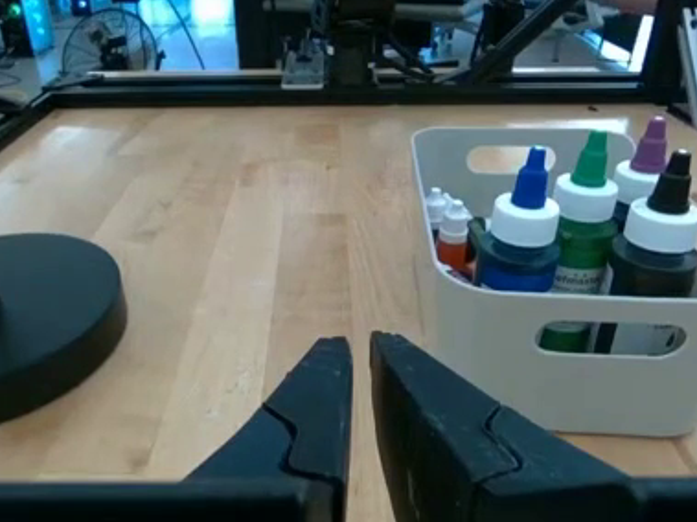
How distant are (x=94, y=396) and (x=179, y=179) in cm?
27.4

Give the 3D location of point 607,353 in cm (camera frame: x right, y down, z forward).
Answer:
(11.1, 4.0, 26.8)

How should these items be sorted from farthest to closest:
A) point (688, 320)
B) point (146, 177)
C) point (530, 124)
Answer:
point (530, 124), point (146, 177), point (688, 320)

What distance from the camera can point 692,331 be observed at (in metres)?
0.25

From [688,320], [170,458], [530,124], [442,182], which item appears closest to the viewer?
[688,320]

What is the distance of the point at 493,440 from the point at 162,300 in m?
0.33

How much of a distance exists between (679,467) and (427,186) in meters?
0.21

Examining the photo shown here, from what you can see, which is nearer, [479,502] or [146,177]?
[479,502]

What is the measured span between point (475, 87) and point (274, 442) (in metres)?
0.73

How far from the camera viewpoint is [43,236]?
1.258 feet

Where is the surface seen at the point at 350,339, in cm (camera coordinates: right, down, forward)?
(0.0, 4.5, 34.5)

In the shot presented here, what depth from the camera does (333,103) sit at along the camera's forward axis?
28.66 inches

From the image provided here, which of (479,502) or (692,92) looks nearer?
(479,502)

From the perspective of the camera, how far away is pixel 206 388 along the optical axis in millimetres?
306

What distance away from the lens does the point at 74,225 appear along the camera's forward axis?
1.494 feet

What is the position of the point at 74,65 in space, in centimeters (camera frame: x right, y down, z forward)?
(-158.2, -112.9, 327.1)

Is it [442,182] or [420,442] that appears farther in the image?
[442,182]

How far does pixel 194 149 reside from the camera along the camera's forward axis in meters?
0.59

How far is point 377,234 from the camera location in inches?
17.76

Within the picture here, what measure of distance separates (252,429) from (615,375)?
0.23m

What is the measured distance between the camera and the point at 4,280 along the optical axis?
33.7 cm

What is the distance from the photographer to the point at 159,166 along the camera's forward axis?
55.6cm

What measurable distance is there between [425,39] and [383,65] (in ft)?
0.82
